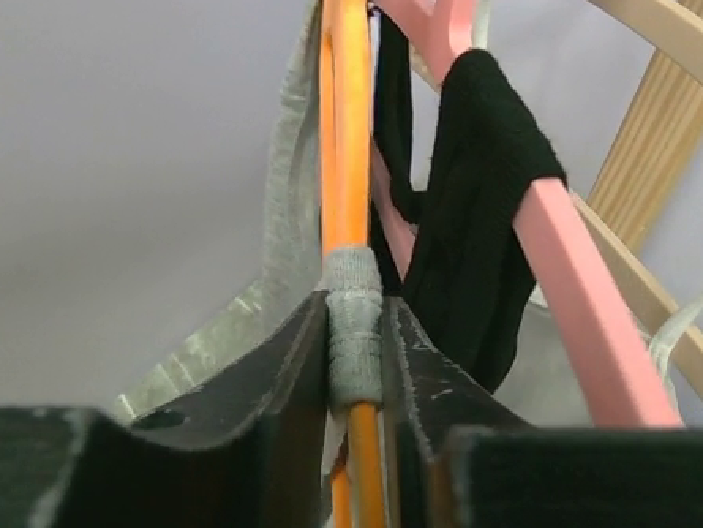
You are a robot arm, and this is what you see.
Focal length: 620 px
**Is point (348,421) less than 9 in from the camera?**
Yes.

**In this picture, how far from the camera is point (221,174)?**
Approximately 592 mm.

